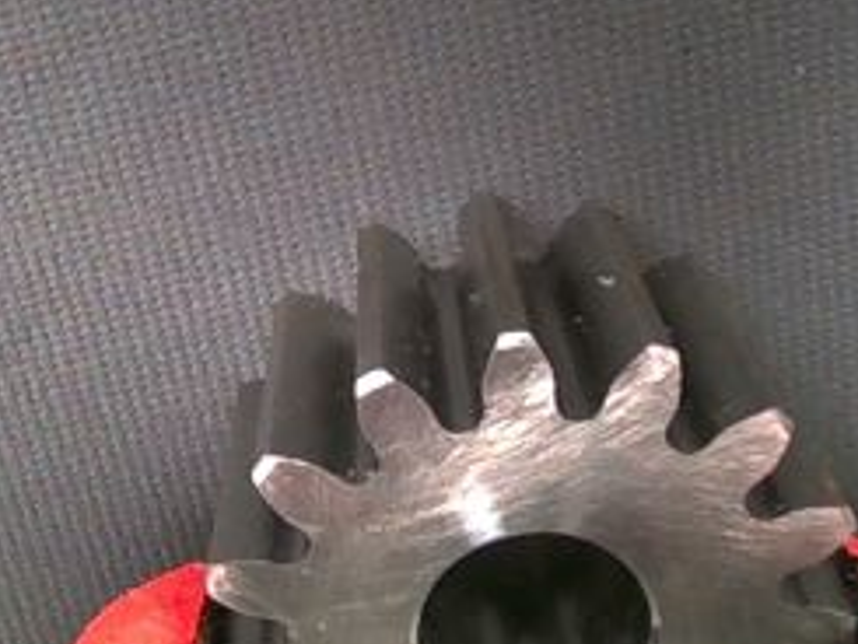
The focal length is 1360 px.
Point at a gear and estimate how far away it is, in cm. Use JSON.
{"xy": [544, 600], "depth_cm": 9.3}
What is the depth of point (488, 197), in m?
0.099
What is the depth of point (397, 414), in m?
0.078
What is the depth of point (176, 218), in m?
0.100
